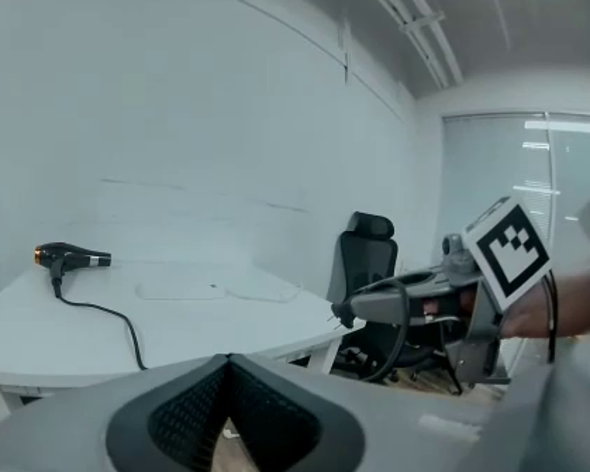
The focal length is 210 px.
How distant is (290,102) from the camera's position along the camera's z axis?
42.37 inches

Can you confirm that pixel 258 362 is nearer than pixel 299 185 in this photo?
Yes

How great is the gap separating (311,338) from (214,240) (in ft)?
2.022

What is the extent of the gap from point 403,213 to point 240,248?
1.872 metres

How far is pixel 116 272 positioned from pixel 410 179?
2619mm

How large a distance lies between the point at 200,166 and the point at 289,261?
0.678 meters

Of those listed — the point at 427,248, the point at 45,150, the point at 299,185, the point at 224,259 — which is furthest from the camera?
the point at 427,248

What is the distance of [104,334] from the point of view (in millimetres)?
236

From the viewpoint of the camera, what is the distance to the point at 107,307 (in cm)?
31.0

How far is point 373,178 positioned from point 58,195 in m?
1.925

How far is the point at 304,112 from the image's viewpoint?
1.152 meters

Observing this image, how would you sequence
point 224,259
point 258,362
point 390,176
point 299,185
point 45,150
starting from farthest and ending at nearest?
1. point 390,176
2. point 299,185
3. point 224,259
4. point 45,150
5. point 258,362

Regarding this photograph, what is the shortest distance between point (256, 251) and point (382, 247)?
3.290ft

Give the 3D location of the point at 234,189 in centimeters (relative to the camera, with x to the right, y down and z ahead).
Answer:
(-26.1, -21.1, 90.8)

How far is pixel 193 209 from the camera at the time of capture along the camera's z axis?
790mm

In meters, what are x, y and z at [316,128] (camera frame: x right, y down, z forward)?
(0.144, -0.624, 1.220)

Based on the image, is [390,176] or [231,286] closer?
[231,286]

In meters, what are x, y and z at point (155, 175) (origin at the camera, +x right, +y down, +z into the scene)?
(-0.508, -0.241, 0.670)

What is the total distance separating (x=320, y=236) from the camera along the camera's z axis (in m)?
1.335

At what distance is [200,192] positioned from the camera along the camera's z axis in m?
0.803

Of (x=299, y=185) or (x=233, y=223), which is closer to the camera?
(x=233, y=223)

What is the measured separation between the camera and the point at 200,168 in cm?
79.0

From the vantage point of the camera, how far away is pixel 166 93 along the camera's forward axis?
65.3 cm
